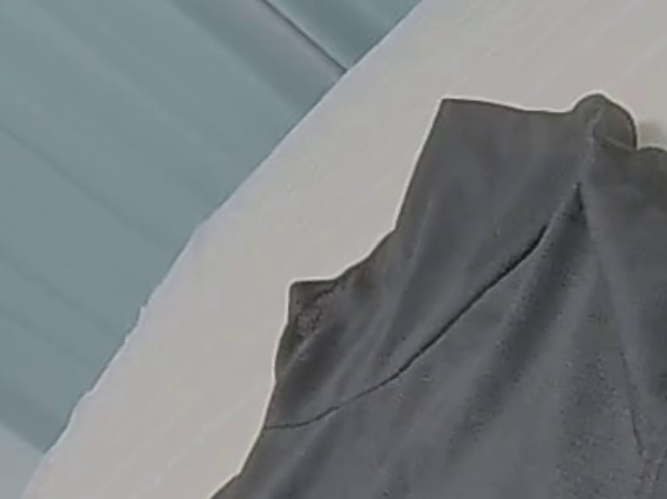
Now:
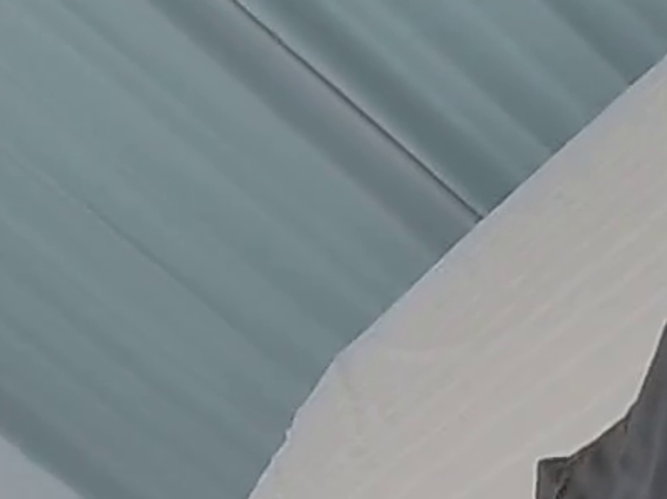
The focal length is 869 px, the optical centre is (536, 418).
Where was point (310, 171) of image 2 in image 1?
[173, 32]
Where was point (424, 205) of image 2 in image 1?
[294, 65]
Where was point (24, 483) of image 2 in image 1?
out of view
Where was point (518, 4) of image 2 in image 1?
out of view
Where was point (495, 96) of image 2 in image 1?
out of view
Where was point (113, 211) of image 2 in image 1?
out of view
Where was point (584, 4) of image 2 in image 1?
out of view
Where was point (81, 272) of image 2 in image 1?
out of view
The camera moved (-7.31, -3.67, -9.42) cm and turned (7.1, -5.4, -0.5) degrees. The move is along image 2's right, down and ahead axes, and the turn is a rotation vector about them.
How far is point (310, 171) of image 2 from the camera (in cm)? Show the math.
Same point in image 1: (173, 32)
Lens distortion: too large to triangulate
Depth by eye ≈ 178.7 cm
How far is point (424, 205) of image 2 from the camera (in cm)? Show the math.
Same point in image 1: (294, 65)
Lens distortion: too large to triangulate
Depth by eye ≈ 180.0 cm
